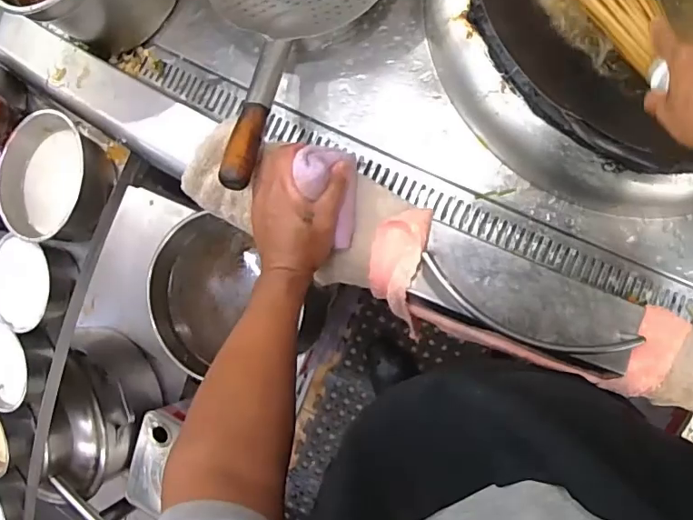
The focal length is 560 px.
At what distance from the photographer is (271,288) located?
1.710 feet

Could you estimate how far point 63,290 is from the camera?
672 mm

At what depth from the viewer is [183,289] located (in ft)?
2.912

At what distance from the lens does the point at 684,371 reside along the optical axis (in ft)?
1.729

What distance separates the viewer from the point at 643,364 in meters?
0.533

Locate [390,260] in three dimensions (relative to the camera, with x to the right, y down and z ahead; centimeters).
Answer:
(4.6, 0.0, 58.2)

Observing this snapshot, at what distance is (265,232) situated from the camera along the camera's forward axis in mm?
553

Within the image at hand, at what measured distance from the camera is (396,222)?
22.25 inches

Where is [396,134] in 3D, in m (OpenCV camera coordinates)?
(0.058, -0.147, 0.646)

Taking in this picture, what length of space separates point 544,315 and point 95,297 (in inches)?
41.26

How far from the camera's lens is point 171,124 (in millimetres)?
644

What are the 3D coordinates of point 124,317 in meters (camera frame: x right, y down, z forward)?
(-0.524, 0.145, 1.223)

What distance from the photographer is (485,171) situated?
2.067ft

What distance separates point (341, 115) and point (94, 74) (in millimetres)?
341

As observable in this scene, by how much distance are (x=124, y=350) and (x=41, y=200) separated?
0.652 metres
